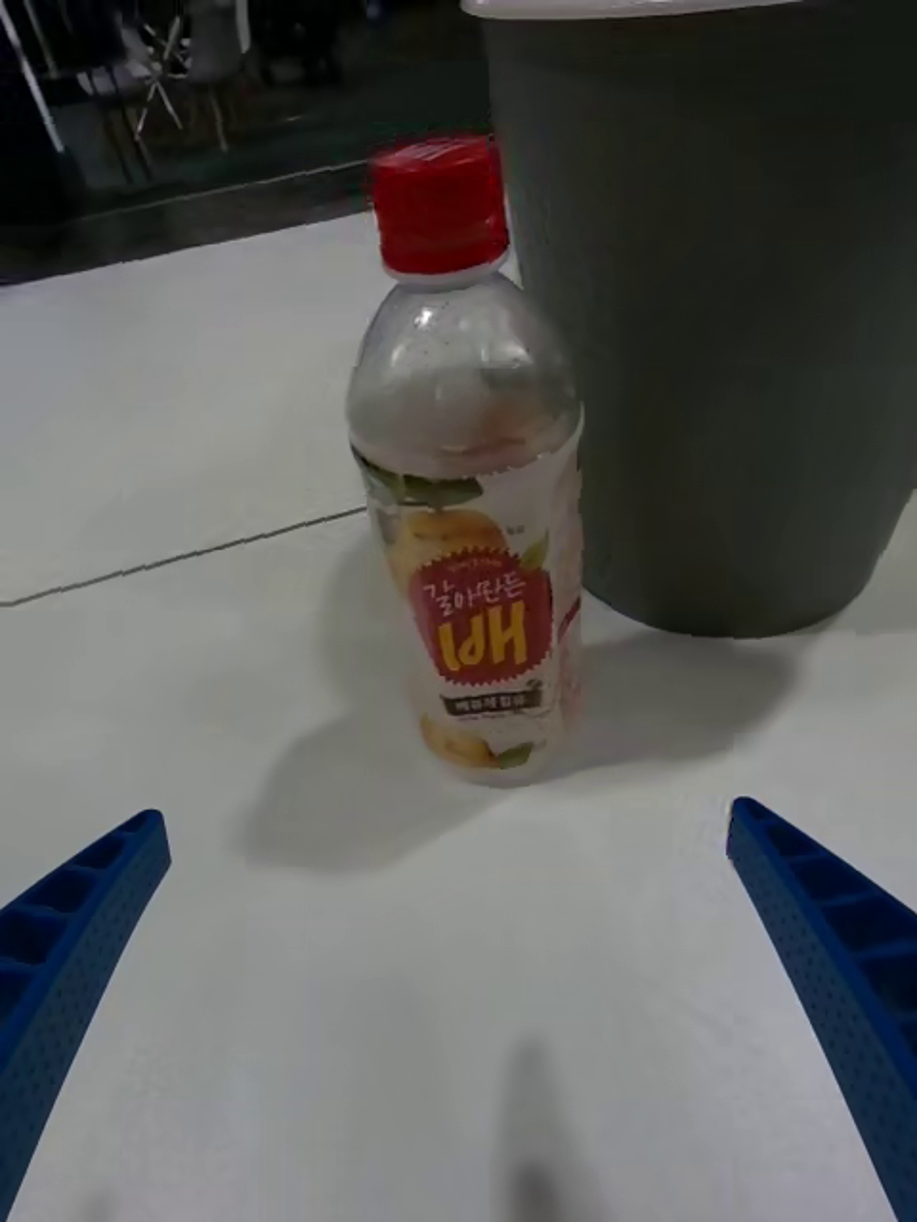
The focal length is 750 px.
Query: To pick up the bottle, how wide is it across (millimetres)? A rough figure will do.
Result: 63
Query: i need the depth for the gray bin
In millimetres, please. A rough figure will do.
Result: 217
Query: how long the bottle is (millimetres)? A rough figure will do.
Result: 202
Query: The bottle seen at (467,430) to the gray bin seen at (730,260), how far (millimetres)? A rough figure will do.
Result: 97
